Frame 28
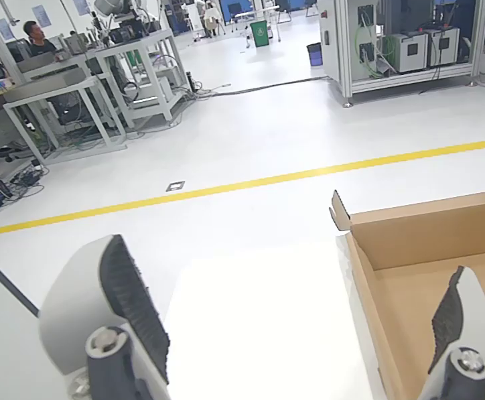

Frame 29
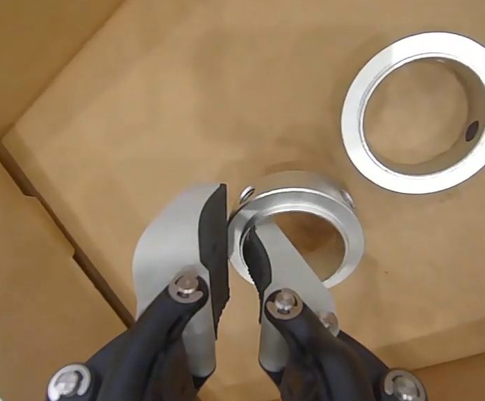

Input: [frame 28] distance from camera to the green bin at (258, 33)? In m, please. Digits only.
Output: 6.38
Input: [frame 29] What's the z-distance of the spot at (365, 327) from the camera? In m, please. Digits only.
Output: 0.15
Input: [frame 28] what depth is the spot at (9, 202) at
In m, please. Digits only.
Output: 3.02
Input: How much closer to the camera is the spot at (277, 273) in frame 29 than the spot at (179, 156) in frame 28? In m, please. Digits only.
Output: 2.81
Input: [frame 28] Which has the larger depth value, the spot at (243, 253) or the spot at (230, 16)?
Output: spot at (230, 16)
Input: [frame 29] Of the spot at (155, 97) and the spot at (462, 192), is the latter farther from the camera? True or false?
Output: false
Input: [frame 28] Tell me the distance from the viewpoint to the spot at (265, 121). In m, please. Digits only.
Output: 3.11
